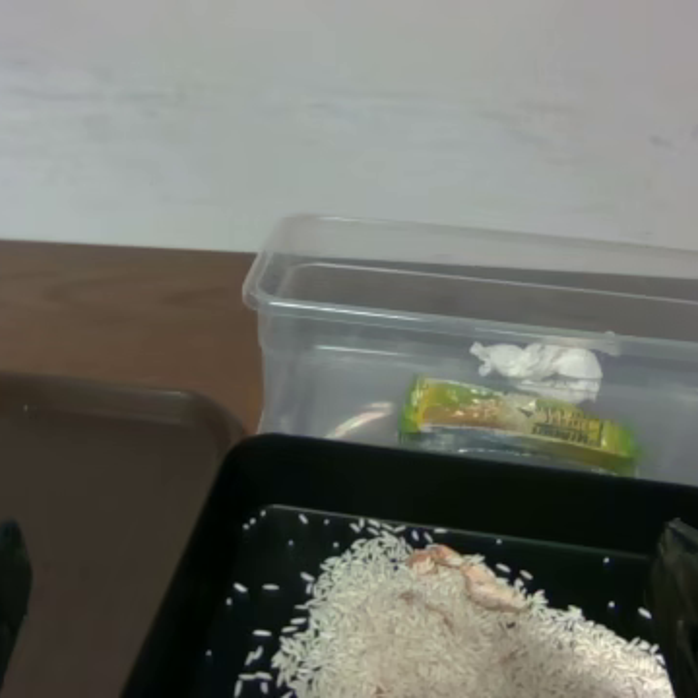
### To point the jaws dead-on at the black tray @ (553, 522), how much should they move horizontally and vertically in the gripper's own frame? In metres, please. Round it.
right 0.11, down 0.14

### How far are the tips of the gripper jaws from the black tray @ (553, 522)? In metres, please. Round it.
0.25

